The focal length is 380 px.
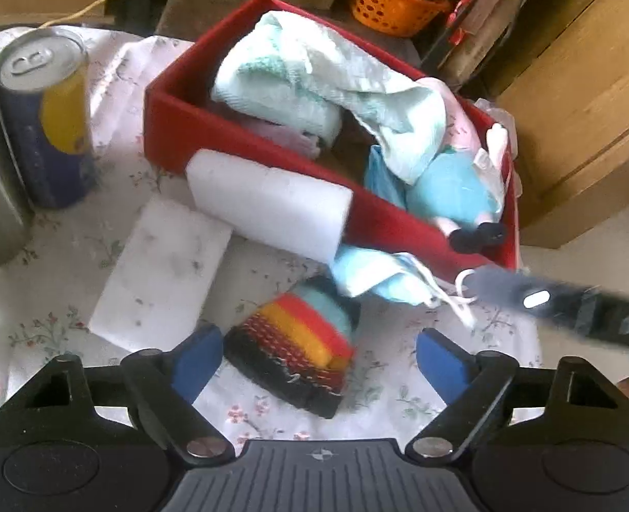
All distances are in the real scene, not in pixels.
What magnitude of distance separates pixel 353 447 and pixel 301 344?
0.520 feet

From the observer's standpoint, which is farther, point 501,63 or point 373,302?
point 501,63

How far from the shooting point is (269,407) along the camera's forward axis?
22.6cm

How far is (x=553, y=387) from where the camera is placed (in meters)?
0.074

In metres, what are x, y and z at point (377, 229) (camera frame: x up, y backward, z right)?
(0.017, -0.242, 0.040)

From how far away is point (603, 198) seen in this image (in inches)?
24.62

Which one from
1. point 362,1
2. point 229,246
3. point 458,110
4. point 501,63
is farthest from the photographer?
point 501,63

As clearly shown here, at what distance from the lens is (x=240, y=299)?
24.6 centimetres

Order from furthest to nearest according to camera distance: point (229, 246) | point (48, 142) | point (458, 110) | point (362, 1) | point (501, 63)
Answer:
1. point (501, 63)
2. point (362, 1)
3. point (458, 110)
4. point (229, 246)
5. point (48, 142)

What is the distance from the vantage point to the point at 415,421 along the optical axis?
256mm

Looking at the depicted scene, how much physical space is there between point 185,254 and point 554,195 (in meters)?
0.714

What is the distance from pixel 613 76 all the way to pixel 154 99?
0.753m

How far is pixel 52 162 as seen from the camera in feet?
0.569

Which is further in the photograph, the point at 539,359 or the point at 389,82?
the point at 539,359

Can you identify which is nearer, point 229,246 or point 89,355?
point 89,355

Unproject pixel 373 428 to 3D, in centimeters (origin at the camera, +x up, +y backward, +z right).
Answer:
(-11.8, -24.3, 4.0)

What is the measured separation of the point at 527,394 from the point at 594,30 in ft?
2.656

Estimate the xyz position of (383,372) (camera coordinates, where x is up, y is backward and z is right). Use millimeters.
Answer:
(-83, -262, 49)

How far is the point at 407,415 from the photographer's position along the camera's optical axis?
0.256m

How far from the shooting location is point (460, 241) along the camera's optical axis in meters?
0.221

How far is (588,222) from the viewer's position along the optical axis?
29.00 inches

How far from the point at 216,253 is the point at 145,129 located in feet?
0.322

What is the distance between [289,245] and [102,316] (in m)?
0.121
